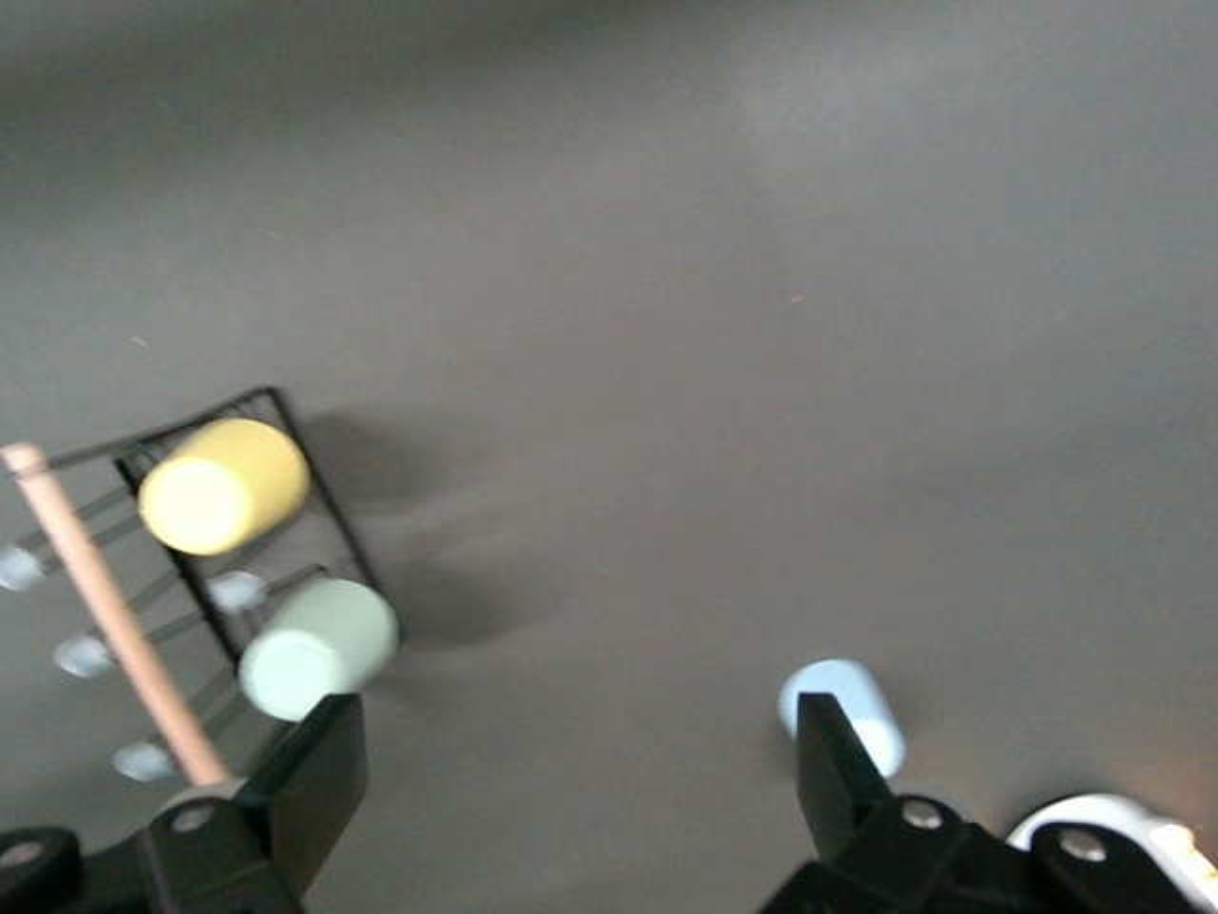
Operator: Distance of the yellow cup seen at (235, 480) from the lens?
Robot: Depth: 0.429 meters.
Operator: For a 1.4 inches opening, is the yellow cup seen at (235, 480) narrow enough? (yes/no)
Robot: no
